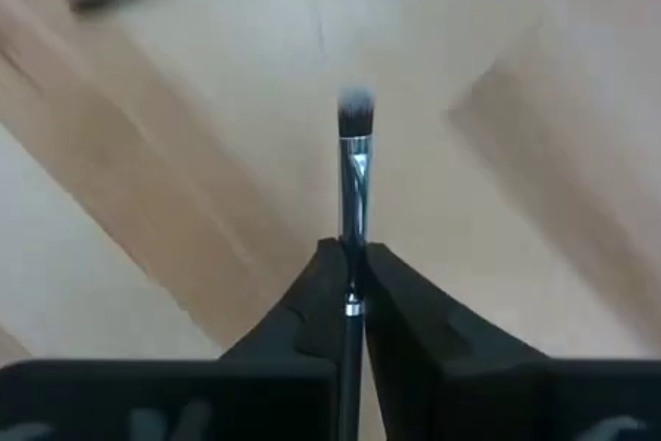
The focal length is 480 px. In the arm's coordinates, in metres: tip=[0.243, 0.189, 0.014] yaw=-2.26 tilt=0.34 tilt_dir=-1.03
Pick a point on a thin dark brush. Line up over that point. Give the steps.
Thin dark brush: at (357, 101)
Going straight down, the gripper lands at: (334, 239)
Offset right in the image ≈ 0.006 m
Offset up in the image ≈ 0.039 m
Image right, in the arm's axes = (cos(yaw), sin(yaw)) = (cos(-2.26), sin(-2.26)) = (-0.636, -0.772)
Image up, in the arm's axes = (-sin(yaw), cos(yaw)) = (0.772, -0.636)
Move = offset right × image right + offset up × image up = 0.006 × (-0.636, -0.772) + 0.039 × (0.772, -0.636) = (0.026, -0.029) m
New position = tip + move = (0.243, 0.189) + (0.026, -0.029) = (0.269, 0.160) m
Length of the move = √(0.026² + (-0.029)²) = 0.039 m
Lined up already (within 0.02 m)? 0.039 ≥ 0.02, so no
